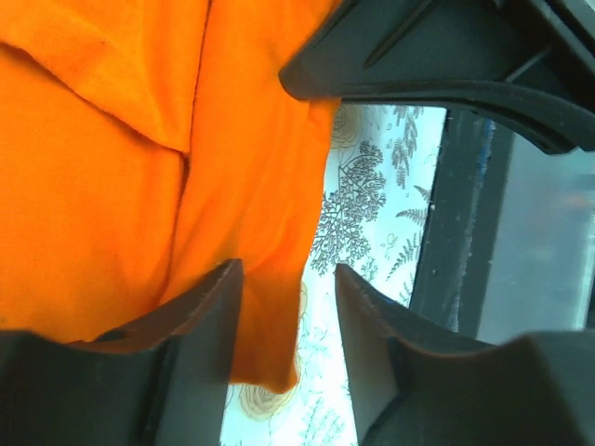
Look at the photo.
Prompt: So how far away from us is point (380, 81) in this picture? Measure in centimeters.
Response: About 13.8 cm.

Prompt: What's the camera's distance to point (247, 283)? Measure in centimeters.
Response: About 15.2 cm.

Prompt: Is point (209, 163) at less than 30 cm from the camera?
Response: Yes.

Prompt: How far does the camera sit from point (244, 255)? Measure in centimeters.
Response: About 14.9 cm.

